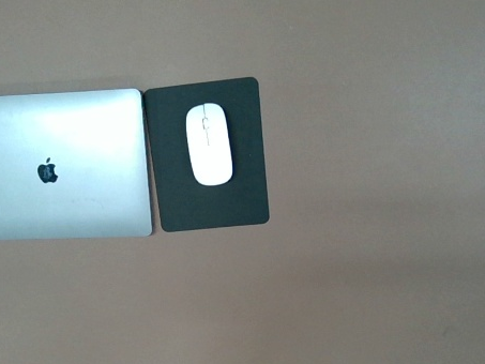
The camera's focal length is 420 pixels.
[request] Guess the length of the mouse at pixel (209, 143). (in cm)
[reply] 11.4 cm end to end.
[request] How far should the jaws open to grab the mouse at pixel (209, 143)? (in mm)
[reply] Something like 58 mm.
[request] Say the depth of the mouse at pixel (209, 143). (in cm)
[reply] About 58.6 cm from the camera.
